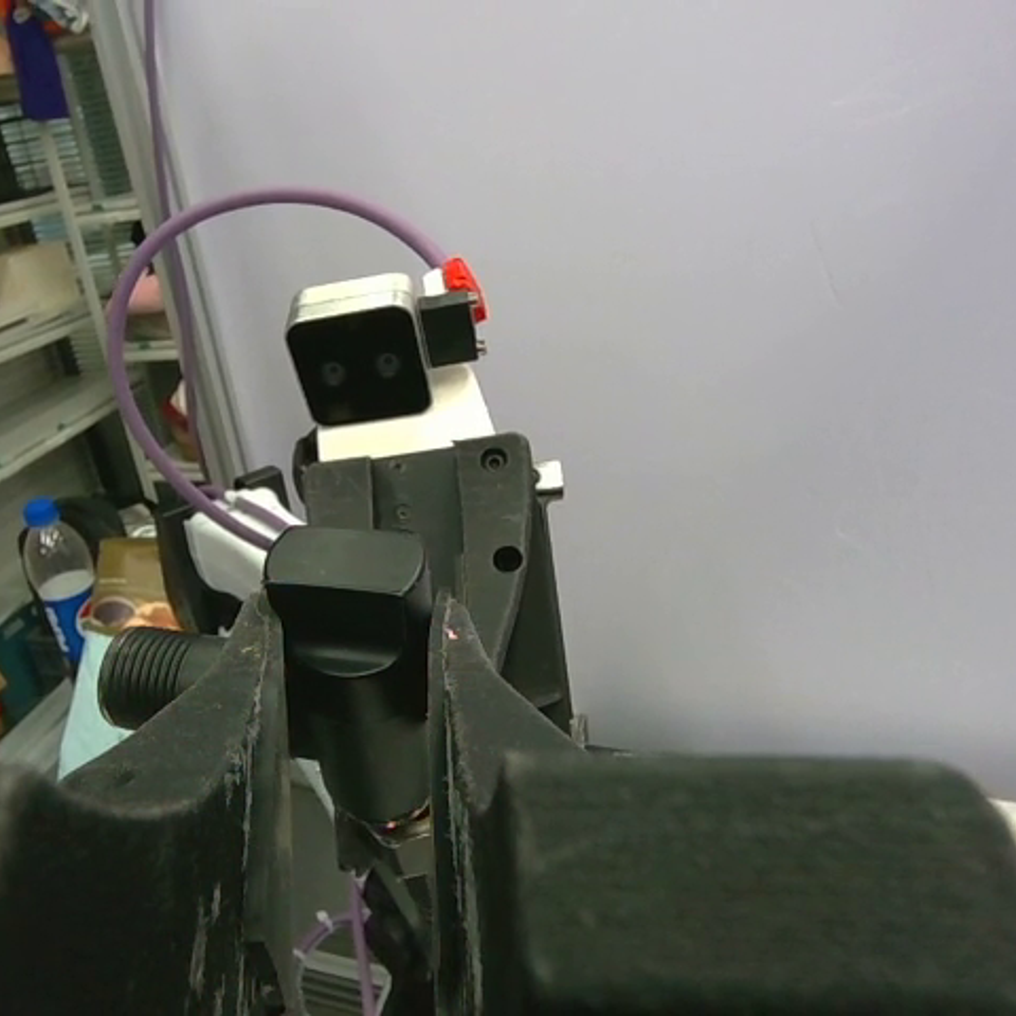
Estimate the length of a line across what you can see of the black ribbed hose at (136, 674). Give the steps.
Physical size: about 2.0 cm
Endpoints: (100, 704), (187, 633)
Apparent size = sqrt((187 - 100)^2 + (704 - 633)^2) = 112 px
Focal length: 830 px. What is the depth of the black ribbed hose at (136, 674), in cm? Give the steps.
Distance from the camera = focal length * physical size / apparent size = 830 * 2.0 / 112 = 14.8 cm
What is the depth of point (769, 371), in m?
0.581
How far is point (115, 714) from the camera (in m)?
0.150
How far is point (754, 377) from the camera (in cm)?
58.7
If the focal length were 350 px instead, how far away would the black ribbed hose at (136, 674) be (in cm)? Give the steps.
Distance from the camera = focal length * physical size / apparent size = 350 * 2.0 / 112 = 6.2 cm
